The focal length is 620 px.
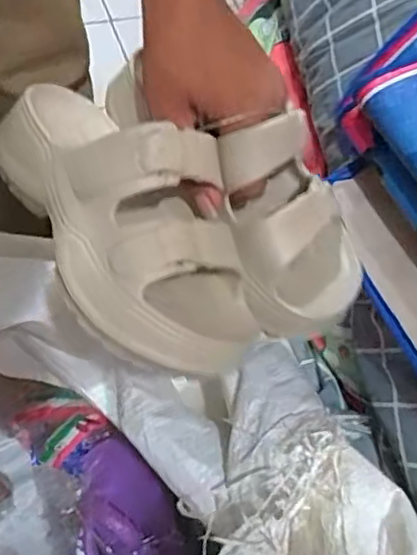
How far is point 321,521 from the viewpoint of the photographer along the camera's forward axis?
0.37m

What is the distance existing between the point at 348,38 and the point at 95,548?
1.768ft

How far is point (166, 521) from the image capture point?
1.944 ft

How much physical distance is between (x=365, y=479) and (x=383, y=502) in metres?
0.02

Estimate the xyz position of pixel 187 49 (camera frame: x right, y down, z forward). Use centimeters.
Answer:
(-1.2, -12.5, 35.3)

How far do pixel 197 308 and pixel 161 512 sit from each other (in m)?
0.32

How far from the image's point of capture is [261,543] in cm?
37.5

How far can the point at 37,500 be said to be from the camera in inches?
29.31

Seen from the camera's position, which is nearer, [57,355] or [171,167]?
[171,167]

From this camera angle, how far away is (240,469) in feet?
1.39

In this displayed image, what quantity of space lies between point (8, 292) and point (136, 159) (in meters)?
0.26

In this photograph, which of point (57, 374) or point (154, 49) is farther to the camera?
point (57, 374)

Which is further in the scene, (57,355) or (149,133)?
(57,355)

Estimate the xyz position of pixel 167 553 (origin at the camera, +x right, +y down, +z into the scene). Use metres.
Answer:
(-0.038, 0.259, 0.567)

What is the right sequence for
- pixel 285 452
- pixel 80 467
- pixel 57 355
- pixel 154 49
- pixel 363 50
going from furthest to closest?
pixel 80 467, pixel 57 355, pixel 363 50, pixel 285 452, pixel 154 49

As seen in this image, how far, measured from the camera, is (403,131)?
1.313ft

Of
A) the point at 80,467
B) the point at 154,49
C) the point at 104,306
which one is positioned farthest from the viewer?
the point at 80,467

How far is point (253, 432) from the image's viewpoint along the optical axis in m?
0.43

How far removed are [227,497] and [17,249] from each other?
0.28m

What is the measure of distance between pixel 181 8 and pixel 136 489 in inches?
18.23

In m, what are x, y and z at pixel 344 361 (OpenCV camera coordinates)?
(0.111, 0.069, 0.515)

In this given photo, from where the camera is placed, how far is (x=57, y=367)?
0.60 m

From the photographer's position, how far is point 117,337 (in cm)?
32.0
